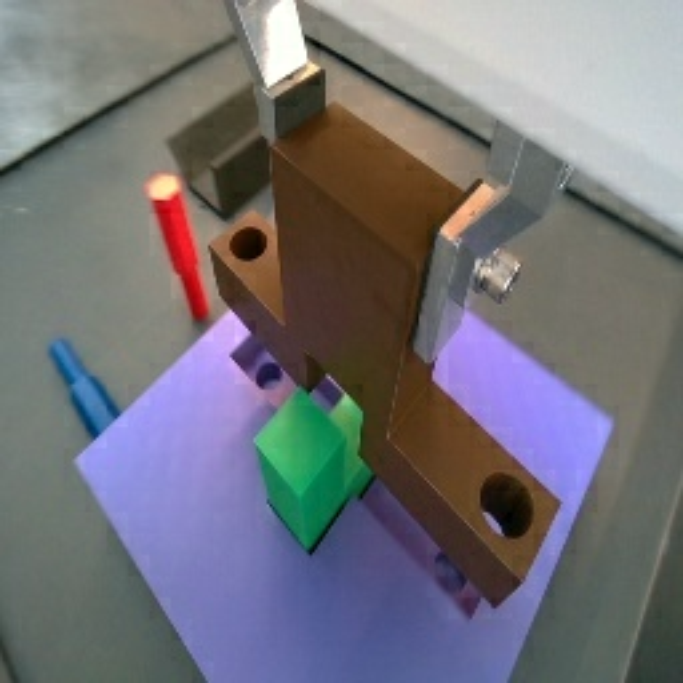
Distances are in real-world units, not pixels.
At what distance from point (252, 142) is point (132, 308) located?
16.1cm

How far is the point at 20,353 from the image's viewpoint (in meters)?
0.345

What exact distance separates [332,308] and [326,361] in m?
0.029

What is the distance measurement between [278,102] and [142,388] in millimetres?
248

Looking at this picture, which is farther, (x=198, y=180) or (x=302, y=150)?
(x=198, y=180)

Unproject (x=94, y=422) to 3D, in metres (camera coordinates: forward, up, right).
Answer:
(0.292, -0.041, -0.168)

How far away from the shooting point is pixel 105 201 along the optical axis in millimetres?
437

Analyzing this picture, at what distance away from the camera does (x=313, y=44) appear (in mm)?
594

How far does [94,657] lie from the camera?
0.241 metres

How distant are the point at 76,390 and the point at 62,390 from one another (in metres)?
0.036

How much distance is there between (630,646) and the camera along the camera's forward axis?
24.2 cm

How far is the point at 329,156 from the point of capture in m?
0.139

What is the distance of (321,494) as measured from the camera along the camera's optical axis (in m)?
0.194

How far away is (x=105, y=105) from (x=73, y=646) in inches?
18.15

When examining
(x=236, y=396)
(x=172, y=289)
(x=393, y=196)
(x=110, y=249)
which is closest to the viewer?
(x=393, y=196)

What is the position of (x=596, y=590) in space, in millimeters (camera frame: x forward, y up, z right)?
(256, -115, 163)

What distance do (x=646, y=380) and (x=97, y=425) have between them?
415 mm

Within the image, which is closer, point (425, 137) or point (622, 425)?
point (622, 425)

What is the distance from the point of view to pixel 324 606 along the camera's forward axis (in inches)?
8.05

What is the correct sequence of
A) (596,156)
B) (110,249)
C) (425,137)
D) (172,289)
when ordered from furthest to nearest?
(425,137), (110,249), (172,289), (596,156)

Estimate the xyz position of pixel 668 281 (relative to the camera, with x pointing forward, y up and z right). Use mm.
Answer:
(375, 43, 304)

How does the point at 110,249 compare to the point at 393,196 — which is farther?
the point at 110,249

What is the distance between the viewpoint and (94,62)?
0.503m
